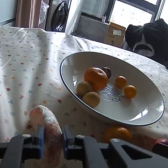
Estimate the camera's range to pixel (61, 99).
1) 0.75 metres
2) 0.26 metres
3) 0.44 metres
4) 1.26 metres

2

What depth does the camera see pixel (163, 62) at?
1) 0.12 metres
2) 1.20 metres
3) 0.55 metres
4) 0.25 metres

2

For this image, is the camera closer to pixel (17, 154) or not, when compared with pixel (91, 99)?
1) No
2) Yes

2

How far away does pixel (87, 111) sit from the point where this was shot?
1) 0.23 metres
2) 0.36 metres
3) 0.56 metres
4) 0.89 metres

1

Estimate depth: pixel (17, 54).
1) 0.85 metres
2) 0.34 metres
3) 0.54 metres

2

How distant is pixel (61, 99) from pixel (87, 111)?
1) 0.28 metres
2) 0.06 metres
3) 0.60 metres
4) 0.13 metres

2

